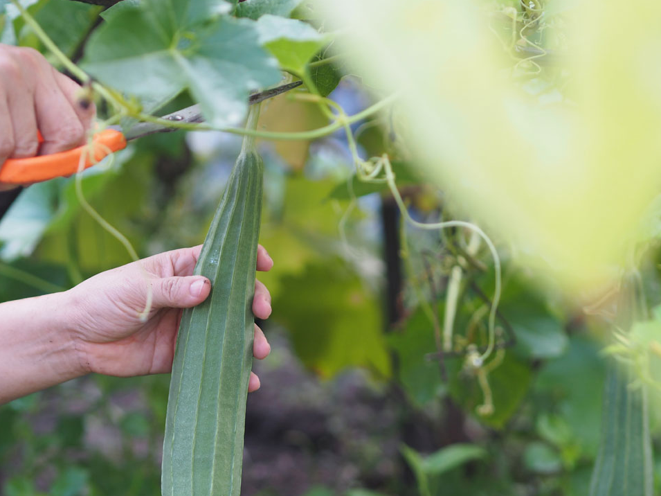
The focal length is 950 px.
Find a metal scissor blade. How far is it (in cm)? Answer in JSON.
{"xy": [196, 114], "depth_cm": 71.6}
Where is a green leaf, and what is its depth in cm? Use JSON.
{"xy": [180, 62], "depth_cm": 56.9}
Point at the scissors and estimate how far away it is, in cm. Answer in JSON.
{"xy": [105, 145], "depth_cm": 69.8}
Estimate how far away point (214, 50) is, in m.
0.57
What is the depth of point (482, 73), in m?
0.41
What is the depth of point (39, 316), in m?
0.88
